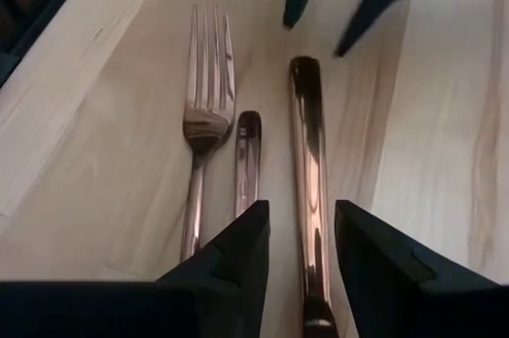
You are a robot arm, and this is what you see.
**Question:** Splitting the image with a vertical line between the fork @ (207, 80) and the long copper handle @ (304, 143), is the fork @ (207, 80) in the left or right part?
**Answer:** Left.

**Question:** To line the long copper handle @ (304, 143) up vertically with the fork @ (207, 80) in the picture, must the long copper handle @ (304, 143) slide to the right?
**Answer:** No.

